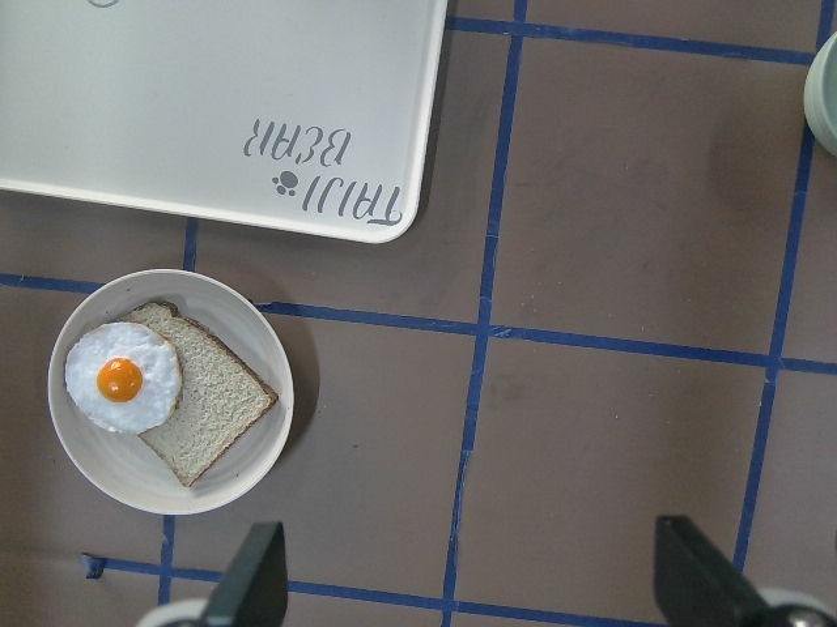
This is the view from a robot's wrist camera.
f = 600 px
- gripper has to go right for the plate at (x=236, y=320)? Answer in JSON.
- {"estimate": false}
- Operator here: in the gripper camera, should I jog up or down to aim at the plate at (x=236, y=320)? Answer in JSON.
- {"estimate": "up"}
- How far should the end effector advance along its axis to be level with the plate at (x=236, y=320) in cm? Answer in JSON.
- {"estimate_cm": 33.7}
